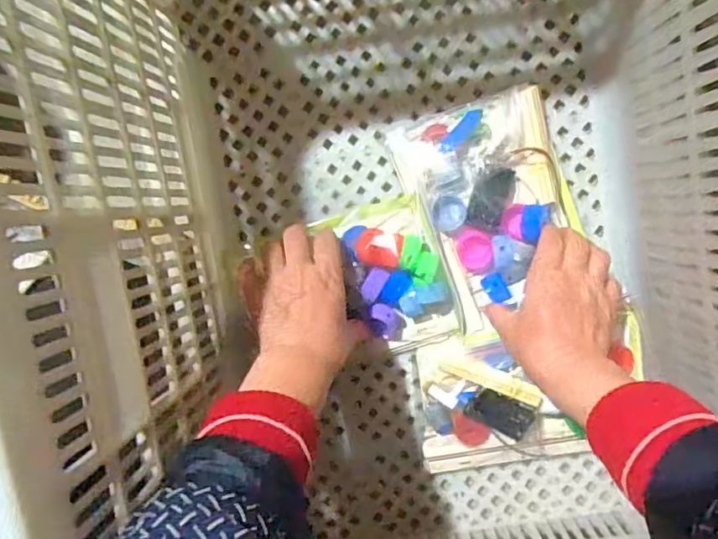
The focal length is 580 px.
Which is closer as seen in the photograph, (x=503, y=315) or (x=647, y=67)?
(x=647, y=67)

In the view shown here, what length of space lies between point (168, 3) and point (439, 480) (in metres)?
0.508

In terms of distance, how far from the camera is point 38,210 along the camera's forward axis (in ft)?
0.994

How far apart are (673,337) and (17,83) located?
0.471 meters

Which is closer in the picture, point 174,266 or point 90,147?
point 90,147

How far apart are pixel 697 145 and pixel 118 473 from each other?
412mm

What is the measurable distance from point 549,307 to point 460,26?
0.263 metres

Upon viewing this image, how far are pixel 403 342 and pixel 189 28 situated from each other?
342 millimetres

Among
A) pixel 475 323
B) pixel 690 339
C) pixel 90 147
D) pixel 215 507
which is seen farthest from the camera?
pixel 475 323

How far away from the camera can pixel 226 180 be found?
1.785 feet

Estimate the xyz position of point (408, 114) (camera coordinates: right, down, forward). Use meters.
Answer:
(0.046, -0.140, 0.519)

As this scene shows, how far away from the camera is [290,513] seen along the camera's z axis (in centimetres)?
31.8

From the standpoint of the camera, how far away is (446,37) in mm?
512

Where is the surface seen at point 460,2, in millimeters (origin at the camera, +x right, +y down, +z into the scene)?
(90, -237, 508)

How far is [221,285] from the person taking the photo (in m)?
0.534

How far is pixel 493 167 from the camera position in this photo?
50.4 cm

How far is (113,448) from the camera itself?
0.332 m

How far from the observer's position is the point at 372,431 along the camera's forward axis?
1.825 ft

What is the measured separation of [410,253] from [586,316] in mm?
153

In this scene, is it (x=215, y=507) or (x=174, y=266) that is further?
(x=174, y=266)

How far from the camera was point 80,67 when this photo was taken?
0.361 m

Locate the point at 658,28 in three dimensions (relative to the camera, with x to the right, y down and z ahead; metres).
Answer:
(0.213, -0.171, 0.400)

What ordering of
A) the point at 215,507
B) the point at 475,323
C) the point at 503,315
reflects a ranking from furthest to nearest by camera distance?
the point at 475,323, the point at 503,315, the point at 215,507
